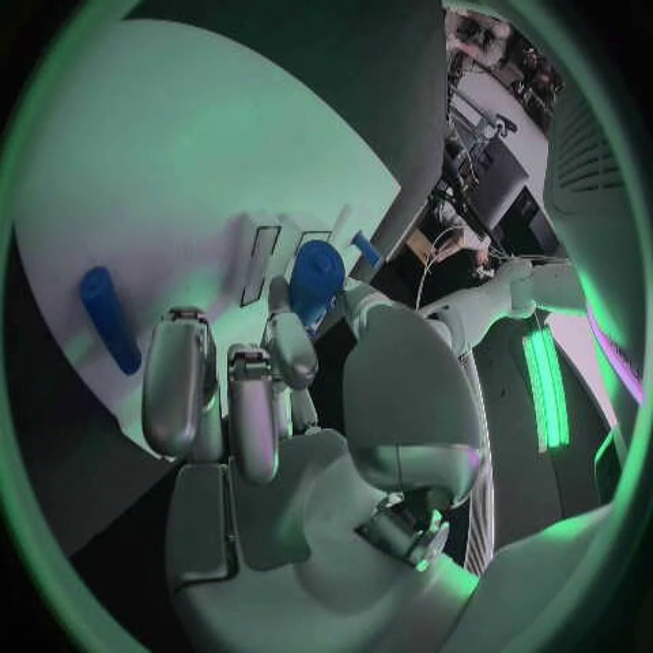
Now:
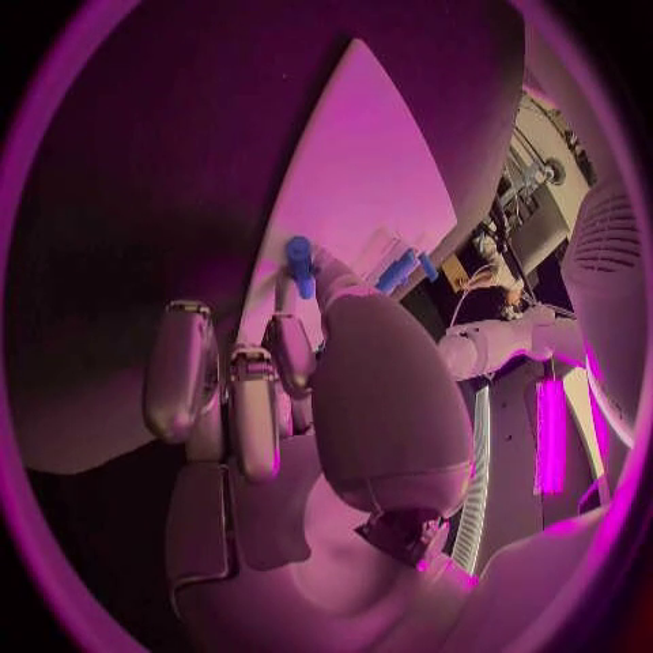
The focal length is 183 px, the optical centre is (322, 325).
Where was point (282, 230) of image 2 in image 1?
[61, 301]
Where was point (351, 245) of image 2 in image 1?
[196, 263]
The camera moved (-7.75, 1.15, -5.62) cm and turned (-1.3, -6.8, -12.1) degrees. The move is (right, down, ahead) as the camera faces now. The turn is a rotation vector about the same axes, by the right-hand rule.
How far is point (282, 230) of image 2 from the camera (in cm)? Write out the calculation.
In image 1: (61, 301)
Lens distortion: too large to triangulate
Depth ~ 9.5 cm
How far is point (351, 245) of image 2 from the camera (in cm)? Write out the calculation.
In image 1: (196, 263)
Lens distortion: too large to triangulate
Depth ~ 15.0 cm
